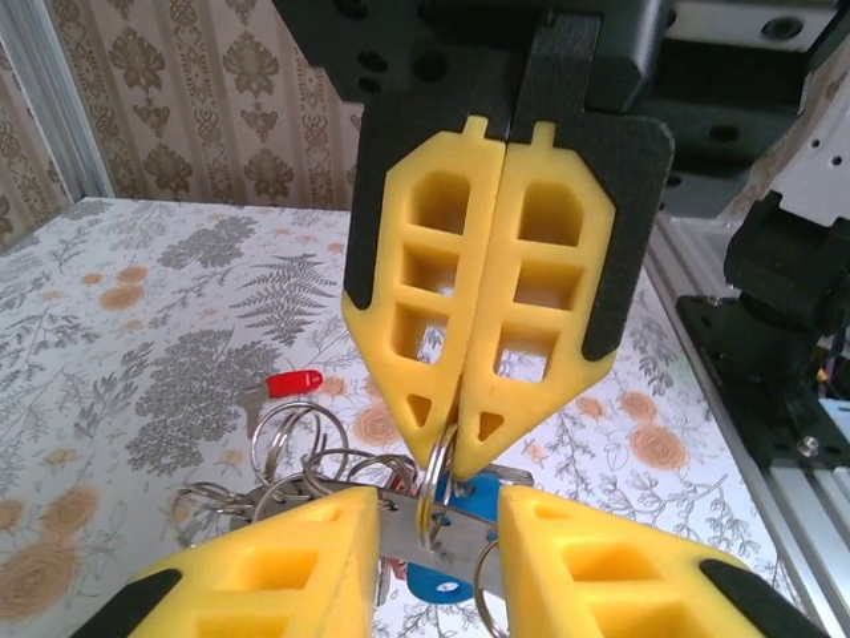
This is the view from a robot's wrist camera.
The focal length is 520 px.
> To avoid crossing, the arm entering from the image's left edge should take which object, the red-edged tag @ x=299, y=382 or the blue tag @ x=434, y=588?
the red-edged tag
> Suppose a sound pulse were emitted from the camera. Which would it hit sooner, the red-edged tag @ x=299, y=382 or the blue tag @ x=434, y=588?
the blue tag
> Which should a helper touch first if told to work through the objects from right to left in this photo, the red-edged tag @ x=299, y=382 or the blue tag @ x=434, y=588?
the blue tag
